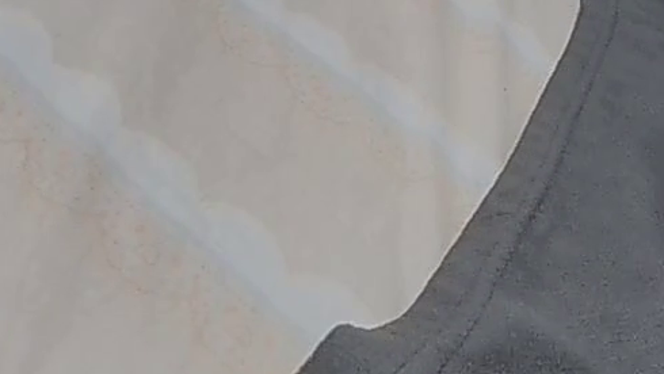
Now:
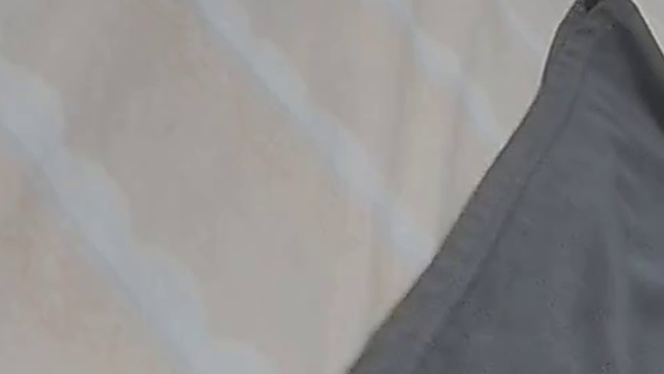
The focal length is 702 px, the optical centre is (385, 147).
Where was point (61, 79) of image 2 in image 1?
[113, 72]
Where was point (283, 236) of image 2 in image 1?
[346, 178]
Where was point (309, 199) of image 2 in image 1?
[366, 143]
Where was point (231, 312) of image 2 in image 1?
[304, 251]
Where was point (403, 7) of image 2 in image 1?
out of view
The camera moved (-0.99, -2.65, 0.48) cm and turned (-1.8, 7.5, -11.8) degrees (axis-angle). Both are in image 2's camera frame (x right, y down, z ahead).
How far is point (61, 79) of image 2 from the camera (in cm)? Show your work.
In image 1: (113, 72)
Lens distortion: too large to triangulate
Depth ≈ 17.2 cm
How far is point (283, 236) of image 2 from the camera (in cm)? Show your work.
In image 1: (346, 178)
Lens distortion: small
Corrected for the turn = (346, 178) rotated by (1.8, -7.5, 11.8) degrees = (250, 138)
Disparity in y = 138 - 236 = -98 px
Pixels from centre = 138 - 147 = -9 px
Depth = (focal length × move down - pixels from centre × move ahead) / disparity = (702 × (-2.65) - (-9) × 0.48) / (-98) = (-1860.3 - (-4.32)) / (-98) = -1855.98 / (-98) = 18.9 cm
